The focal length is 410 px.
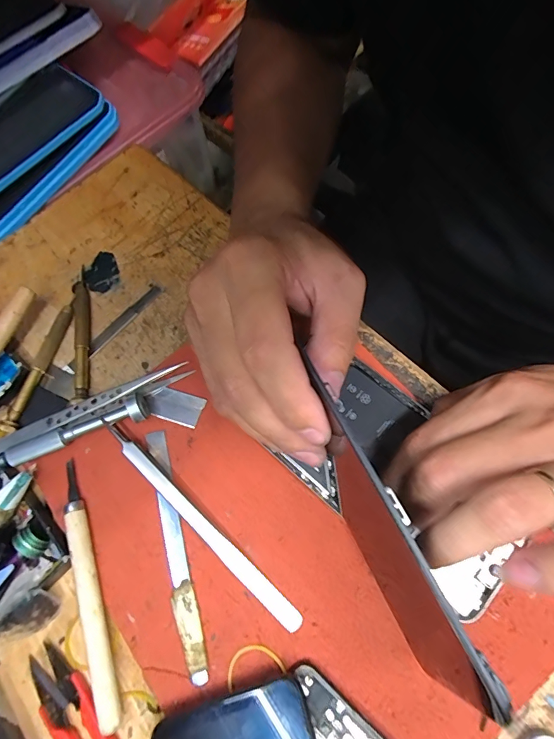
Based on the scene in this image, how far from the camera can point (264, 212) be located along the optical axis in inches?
9.37

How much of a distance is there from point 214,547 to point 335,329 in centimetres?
13.4

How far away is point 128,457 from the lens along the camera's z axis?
0.228 meters

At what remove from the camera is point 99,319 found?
0.281 meters

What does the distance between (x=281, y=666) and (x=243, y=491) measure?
0.085m

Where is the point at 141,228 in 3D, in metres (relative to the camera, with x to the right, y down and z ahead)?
(-0.103, -0.107, 0.306)

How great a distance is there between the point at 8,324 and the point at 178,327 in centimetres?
10.4

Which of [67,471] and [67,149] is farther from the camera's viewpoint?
[67,149]

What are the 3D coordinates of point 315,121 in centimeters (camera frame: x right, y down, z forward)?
(2.9, -18.9, 30.8)

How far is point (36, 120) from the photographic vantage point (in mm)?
368

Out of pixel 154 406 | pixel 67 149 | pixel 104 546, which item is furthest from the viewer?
pixel 67 149

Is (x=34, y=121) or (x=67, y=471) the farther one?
(x=34, y=121)

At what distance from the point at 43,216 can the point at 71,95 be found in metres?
0.151

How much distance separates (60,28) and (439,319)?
43.9cm

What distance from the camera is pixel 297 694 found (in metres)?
0.182

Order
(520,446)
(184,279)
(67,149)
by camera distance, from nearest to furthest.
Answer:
(520,446)
(184,279)
(67,149)

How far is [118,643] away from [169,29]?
0.563m

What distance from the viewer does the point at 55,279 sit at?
29.7 centimetres

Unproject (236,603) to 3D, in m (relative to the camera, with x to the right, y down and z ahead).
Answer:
(-0.021, 0.121, 0.210)

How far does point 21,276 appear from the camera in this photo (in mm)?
297

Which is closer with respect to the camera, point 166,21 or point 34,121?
point 34,121

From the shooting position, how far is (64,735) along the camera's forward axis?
0.195m

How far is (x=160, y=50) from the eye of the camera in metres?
0.428
